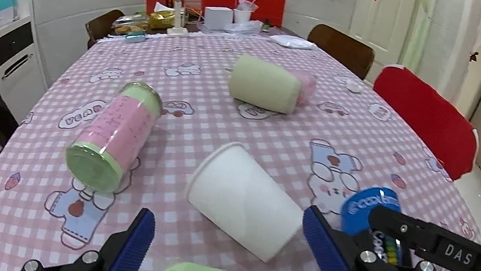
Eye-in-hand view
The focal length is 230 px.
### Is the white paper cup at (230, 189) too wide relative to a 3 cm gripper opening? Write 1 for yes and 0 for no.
1

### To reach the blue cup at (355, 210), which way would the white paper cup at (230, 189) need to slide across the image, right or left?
Right.

